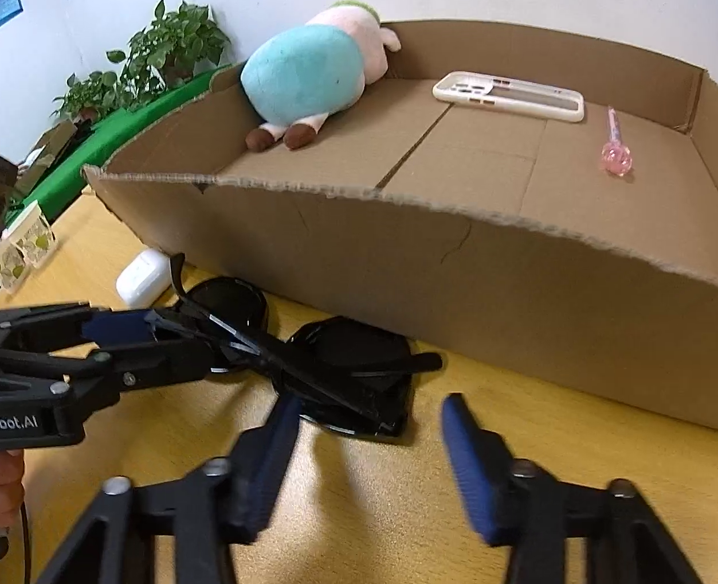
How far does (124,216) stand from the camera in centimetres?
19.6

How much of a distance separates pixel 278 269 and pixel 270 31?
3.736 ft

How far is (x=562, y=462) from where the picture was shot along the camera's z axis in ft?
0.331

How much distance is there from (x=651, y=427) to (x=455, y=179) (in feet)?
0.586

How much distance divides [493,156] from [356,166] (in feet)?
0.319

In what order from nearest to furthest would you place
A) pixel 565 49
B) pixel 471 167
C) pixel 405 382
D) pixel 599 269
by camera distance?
pixel 599 269 < pixel 405 382 < pixel 471 167 < pixel 565 49

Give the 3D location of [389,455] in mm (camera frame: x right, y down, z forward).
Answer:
(11, 59, 119)

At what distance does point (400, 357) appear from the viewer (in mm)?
140

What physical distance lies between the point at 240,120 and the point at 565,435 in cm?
34.5

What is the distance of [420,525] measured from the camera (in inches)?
3.91

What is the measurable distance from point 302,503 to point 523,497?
0.268 ft

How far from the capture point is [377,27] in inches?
11.68

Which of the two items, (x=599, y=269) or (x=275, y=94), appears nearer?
(x=599, y=269)

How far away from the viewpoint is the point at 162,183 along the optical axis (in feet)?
0.404

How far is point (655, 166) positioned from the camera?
0.191 metres

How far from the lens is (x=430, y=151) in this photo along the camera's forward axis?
0.788 ft

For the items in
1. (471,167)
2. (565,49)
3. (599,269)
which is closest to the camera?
(599,269)

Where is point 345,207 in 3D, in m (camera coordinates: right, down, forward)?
(-0.003, -0.021, 0.088)

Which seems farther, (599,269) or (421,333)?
(421,333)

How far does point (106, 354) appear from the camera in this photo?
104mm

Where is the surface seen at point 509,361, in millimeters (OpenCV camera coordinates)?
(56, 26, 122)

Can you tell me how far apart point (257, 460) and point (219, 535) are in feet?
0.083
